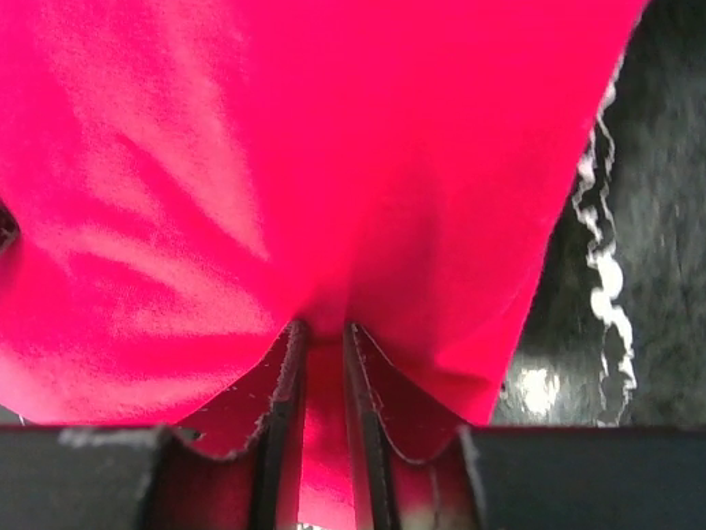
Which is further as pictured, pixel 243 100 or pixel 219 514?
pixel 243 100

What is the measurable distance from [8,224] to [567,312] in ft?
0.53

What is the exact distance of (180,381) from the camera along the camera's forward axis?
0.516ft

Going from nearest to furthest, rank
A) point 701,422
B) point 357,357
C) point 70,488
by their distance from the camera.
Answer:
point 70,488 < point 357,357 < point 701,422

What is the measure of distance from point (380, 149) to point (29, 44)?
0.10m

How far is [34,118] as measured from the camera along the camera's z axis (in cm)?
14.4

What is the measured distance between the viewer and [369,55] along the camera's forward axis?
0.379 feet

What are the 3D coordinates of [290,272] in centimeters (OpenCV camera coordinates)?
(-1.6, 0.2, 13.8)

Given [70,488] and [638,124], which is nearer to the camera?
[70,488]

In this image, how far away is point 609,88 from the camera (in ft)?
0.39

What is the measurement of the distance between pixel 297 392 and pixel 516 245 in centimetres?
6.0

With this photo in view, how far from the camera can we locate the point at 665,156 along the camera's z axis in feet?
0.40

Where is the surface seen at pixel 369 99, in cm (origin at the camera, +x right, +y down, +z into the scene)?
(0.4, -3.7, 11.9)

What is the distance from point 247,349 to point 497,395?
6.8cm

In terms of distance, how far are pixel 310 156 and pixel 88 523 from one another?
4.12 inches

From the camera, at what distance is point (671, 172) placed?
0.398ft

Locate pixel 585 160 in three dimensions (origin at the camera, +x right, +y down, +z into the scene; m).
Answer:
(0.054, -0.024, 0.126)

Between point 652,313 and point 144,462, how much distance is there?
0.431 feet

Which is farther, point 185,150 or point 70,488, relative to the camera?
point 185,150

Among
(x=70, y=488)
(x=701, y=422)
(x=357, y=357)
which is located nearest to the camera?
(x=70, y=488)

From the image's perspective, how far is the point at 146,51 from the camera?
13.0 centimetres

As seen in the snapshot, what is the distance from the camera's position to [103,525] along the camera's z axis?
1.18 inches

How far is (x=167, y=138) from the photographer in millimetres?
135
